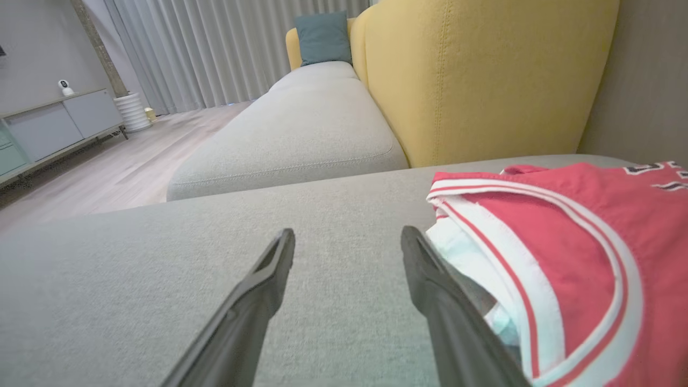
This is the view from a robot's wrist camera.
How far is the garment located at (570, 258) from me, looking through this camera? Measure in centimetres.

14.7

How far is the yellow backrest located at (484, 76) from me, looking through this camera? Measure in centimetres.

41.2

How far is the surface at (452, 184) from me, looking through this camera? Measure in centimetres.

21.1

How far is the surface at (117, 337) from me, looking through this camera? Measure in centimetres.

19.8

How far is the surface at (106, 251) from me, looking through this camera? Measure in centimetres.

30.3

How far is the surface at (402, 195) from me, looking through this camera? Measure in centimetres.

31.5

